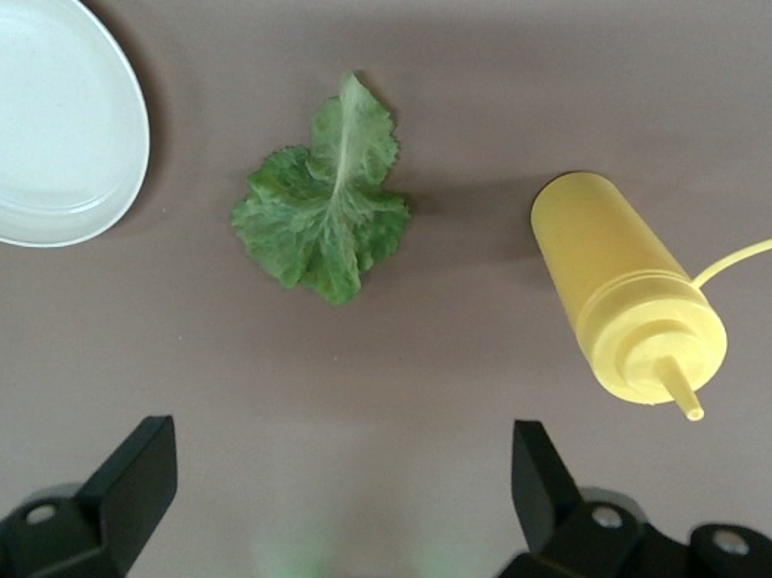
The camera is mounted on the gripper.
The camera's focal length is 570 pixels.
**Question:** Which one is more in the foreground, the leaf or the yellow squeeze bottle?
**Answer:** the yellow squeeze bottle

**Question:** Not the length, the width: how wide is the yellow squeeze bottle?
**Answer:** 5.9 cm

**Question:** How far does the camera sit from the cream-white plate?
**Answer:** 40.5 cm

**Question:** need distance the leaf located at (317, 219) to the yellow squeeze bottle located at (645, 325)
**Answer:** 23.0 cm

